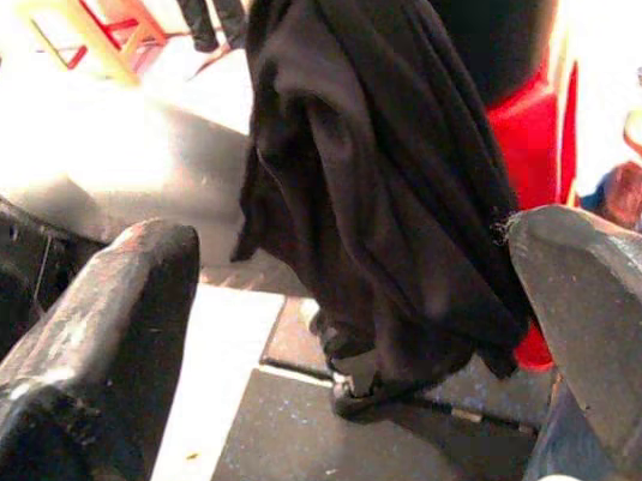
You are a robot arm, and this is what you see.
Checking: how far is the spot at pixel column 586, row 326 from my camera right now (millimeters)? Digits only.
75
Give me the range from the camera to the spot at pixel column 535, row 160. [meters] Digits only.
0.434
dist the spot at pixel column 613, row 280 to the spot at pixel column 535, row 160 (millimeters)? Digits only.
404
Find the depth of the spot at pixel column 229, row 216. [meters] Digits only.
0.254
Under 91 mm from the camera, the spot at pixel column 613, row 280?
yes
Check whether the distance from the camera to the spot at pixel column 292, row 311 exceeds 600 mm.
yes
